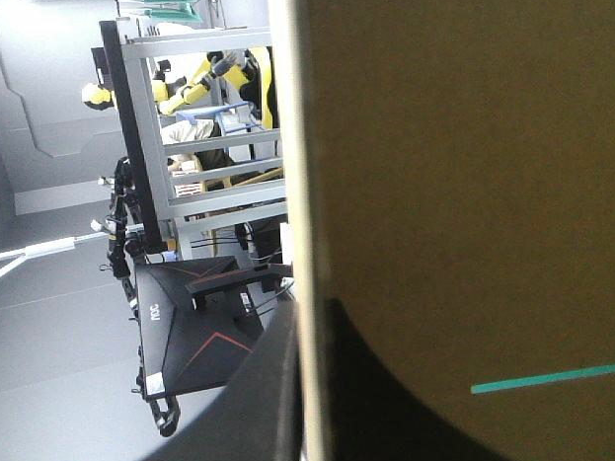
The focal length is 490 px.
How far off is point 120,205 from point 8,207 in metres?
3.38

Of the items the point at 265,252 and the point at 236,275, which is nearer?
the point at 236,275

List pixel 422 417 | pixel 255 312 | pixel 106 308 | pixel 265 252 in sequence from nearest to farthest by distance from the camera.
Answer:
pixel 422 417 < pixel 255 312 < pixel 265 252 < pixel 106 308

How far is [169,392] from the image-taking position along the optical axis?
137.7 centimetres

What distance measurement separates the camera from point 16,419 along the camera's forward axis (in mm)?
2845

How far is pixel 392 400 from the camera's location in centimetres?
7.5

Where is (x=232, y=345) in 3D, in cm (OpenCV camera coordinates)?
(-23.0, 35.4, 152.1)

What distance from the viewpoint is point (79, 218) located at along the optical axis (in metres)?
4.84

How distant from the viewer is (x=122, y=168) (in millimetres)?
2309

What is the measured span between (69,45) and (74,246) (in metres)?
2.89

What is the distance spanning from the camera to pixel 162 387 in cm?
138.7

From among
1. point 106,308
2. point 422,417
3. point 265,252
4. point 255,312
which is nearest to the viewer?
point 422,417

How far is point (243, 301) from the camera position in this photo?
66.57 inches

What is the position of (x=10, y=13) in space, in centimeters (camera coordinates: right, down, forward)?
(-256.9, -188.3, 416.6)

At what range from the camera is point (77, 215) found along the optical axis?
4.88 meters

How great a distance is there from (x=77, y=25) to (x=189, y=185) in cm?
263.7

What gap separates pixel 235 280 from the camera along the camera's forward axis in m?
1.67

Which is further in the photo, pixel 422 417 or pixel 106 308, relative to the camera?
pixel 106 308

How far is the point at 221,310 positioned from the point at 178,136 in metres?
2.05

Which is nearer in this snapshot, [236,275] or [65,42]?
[236,275]

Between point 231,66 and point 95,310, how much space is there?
198.1 centimetres

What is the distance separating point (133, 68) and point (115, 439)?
203.5cm

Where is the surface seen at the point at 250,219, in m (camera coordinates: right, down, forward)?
(-0.263, -0.050, 2.241)
